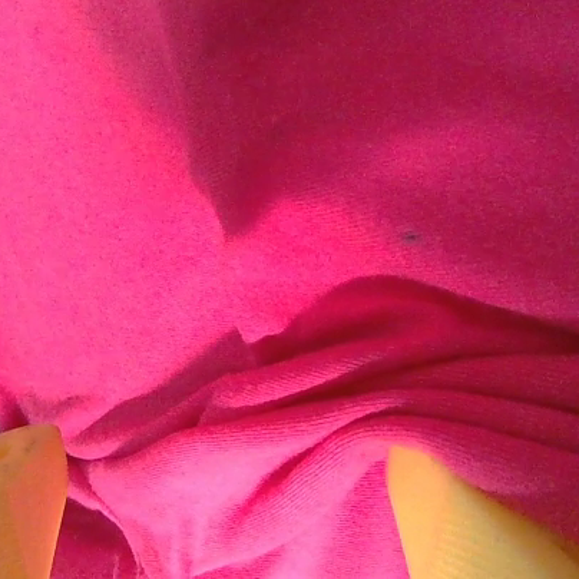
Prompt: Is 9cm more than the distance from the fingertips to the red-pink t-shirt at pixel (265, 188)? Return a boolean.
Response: True

